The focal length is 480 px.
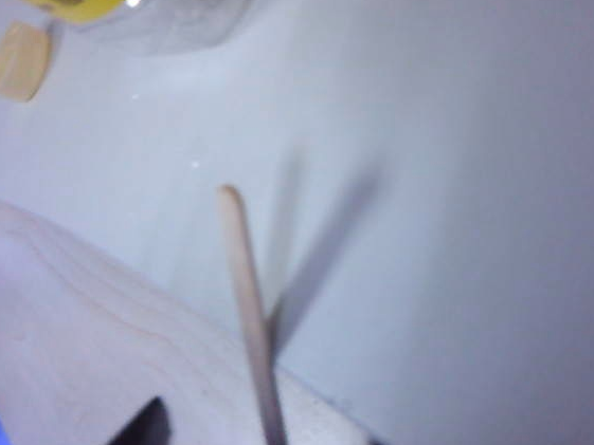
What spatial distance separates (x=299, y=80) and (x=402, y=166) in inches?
1.31

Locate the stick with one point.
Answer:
(249, 313)

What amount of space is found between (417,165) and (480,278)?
1.9cm

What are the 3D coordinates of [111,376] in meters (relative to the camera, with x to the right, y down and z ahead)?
(-0.088, 0.074, 0.237)

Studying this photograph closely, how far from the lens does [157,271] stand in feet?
0.38

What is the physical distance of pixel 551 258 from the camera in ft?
0.18

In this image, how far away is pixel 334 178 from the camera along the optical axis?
0.08 metres

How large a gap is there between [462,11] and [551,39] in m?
0.01

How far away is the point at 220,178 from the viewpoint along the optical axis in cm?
10.6

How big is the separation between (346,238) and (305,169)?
17mm

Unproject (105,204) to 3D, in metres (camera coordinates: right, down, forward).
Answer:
(-0.057, -0.005, 0.146)

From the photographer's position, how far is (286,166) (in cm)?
9.2

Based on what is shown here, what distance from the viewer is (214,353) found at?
187 mm

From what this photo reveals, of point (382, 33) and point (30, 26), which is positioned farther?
point (30, 26)

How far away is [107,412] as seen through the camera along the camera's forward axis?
233 mm

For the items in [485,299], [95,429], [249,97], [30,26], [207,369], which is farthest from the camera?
[95,429]

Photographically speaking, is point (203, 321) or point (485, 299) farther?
point (203, 321)

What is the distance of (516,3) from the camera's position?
6.5cm
